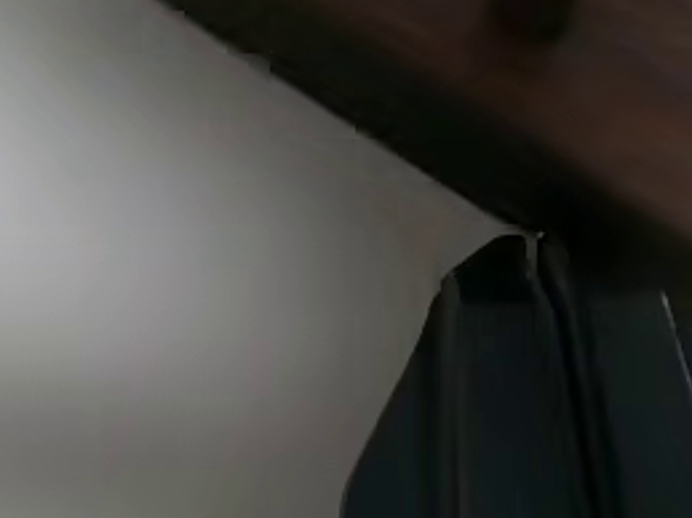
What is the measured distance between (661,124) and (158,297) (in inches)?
2.16

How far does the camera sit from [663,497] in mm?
64

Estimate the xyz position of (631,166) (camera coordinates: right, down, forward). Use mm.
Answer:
(25, -8, 91)

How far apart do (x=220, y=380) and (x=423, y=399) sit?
0.041 metres

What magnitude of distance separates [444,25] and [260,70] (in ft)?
0.100

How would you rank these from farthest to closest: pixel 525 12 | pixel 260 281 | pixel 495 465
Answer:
pixel 260 281, pixel 525 12, pixel 495 465

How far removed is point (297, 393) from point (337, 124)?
30 mm

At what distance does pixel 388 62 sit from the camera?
10.0 cm

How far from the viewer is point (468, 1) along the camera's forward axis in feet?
0.316

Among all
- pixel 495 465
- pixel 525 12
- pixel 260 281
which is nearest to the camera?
pixel 495 465

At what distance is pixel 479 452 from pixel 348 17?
0.049m

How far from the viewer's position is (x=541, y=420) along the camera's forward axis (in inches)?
2.75

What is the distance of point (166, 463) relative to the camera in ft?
0.362

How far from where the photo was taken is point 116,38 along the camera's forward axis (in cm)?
12.1

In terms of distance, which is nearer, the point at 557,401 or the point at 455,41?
the point at 557,401

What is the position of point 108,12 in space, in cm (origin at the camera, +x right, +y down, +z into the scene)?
(-2.7, -2.8, 12.1)

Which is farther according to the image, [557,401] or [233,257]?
[233,257]

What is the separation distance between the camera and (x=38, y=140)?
0.117 meters

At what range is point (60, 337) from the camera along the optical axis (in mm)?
113

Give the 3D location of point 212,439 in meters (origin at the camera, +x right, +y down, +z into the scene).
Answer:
(-0.013, 0.018, 0.111)

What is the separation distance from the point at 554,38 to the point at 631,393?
3.7cm

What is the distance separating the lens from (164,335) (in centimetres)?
11.3

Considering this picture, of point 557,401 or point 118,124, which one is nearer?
point 557,401
